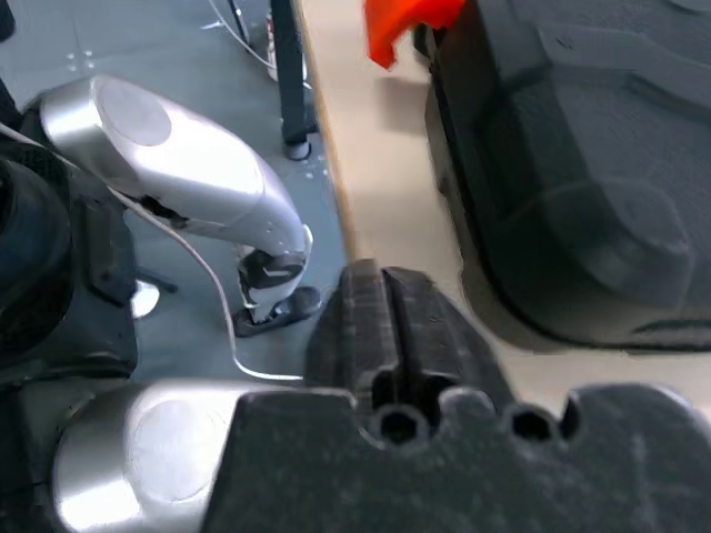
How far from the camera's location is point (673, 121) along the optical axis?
127 millimetres

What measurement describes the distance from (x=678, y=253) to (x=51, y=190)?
0.294 meters

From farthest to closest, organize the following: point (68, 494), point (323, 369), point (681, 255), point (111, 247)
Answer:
point (111, 247) > point (68, 494) > point (681, 255) > point (323, 369)

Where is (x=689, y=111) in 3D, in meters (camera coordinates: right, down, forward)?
(0.100, -0.045, 0.129)

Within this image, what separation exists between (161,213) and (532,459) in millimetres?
392

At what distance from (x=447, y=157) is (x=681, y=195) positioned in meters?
0.085

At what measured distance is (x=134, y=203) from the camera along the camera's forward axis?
363mm

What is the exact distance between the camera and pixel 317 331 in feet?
0.264

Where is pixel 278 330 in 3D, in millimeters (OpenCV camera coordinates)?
(-153, 141, 947)

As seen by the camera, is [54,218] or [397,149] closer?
[397,149]

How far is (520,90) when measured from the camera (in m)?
0.128

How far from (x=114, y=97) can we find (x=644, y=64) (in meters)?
0.335

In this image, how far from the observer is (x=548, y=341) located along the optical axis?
0.473 ft

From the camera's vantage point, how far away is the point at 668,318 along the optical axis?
120mm

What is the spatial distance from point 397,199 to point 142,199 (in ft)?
0.858

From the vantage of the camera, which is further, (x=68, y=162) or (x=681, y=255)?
(x=68, y=162)

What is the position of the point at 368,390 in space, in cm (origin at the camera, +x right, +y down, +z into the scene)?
(0.3, 1.9, 6.6)

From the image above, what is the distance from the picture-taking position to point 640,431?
50 millimetres

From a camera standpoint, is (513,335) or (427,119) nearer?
(513,335)

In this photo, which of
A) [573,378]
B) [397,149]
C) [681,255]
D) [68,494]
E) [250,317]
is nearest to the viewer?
[681,255]

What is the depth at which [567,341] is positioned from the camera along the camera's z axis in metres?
0.147

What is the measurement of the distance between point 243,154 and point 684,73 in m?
0.356

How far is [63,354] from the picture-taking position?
0.816ft
